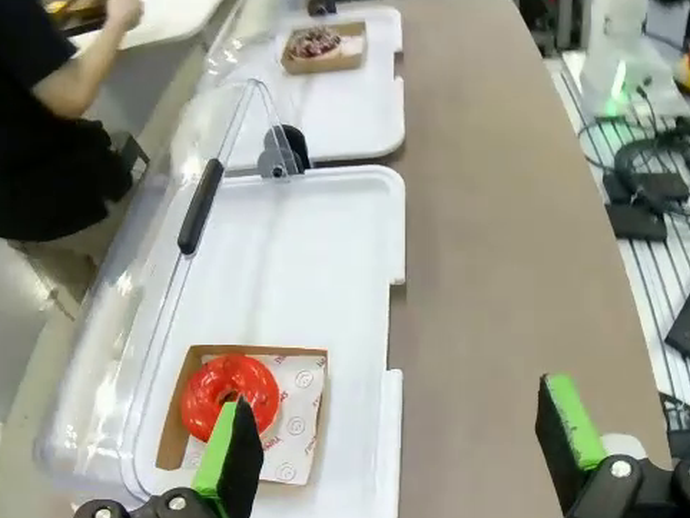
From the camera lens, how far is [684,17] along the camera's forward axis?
175.8 cm

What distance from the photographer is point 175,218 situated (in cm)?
39.7

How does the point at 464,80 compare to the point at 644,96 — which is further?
the point at 644,96

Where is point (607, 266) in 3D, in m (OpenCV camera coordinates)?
(0.287, 0.010, 0.520)

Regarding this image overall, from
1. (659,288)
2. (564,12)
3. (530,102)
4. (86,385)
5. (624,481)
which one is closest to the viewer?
(624,481)

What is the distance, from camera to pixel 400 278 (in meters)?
0.52

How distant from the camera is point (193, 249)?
1.169 feet

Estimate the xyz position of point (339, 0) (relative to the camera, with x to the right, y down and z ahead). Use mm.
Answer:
(-27, -1257, 2319)

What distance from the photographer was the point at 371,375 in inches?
18.73

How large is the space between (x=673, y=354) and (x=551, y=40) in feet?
7.60

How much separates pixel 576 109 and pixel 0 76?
1.02 metres

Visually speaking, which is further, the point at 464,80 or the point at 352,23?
the point at 352,23

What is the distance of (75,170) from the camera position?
31.33 inches

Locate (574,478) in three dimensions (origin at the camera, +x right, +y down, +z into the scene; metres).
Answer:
(0.051, 0.050, 0.102)

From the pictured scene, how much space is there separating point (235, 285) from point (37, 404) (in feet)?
4.56

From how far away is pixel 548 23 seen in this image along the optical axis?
2.36m

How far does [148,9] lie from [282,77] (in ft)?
2.61

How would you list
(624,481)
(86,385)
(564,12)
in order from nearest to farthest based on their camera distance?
(624,481)
(86,385)
(564,12)

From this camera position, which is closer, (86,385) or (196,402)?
(86,385)

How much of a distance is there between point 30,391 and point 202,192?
160.6cm

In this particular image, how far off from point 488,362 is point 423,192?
24.1 centimetres

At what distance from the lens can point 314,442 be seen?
43.5 centimetres

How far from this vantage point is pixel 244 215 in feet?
2.10
